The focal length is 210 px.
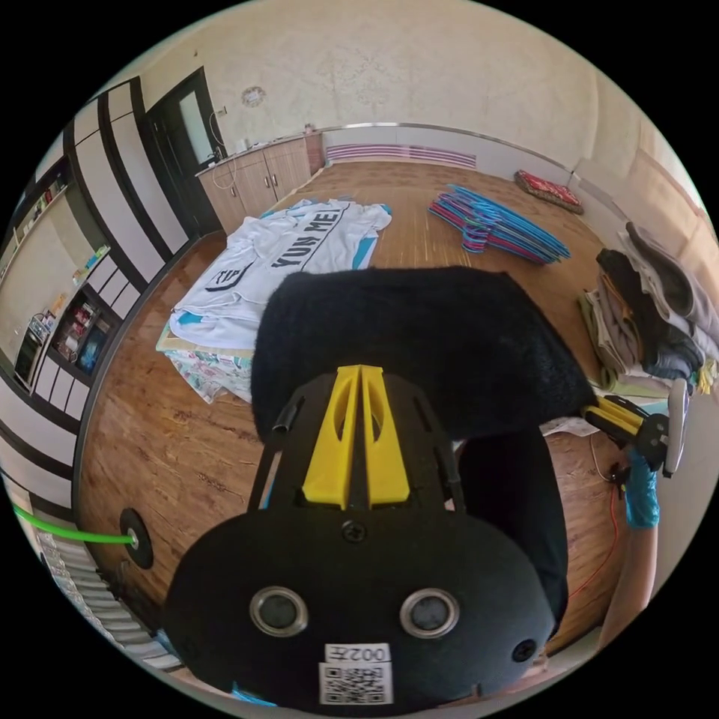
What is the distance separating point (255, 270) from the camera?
0.467m

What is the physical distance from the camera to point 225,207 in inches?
56.16

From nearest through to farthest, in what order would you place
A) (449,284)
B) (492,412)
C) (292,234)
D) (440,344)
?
(492,412), (440,344), (449,284), (292,234)

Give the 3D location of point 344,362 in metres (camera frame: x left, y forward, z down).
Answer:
(0.025, 0.297, -0.004)

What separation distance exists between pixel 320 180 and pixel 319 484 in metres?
1.595

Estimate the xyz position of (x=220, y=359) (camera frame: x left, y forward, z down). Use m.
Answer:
(0.322, 0.417, -0.012)

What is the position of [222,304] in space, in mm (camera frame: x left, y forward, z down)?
(353, 454, -153)

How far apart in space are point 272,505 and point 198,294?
2.243 ft

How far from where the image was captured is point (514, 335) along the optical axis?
293 mm

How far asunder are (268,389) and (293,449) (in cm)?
26.2

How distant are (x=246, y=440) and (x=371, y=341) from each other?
33.36 inches

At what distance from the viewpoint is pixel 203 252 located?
6.249 ft

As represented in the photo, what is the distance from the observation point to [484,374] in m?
0.268

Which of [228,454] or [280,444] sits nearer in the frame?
[280,444]

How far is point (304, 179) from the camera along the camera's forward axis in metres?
1.248

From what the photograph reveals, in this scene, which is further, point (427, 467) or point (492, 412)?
point (492, 412)

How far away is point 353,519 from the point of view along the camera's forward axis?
0.049m

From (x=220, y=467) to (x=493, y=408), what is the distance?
1.073 meters

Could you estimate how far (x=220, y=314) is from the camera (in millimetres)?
428

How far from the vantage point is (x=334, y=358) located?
0.302 m

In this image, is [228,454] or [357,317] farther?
[228,454]

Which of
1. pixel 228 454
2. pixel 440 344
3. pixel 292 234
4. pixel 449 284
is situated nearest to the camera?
pixel 440 344

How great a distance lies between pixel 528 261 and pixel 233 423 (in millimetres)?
1358
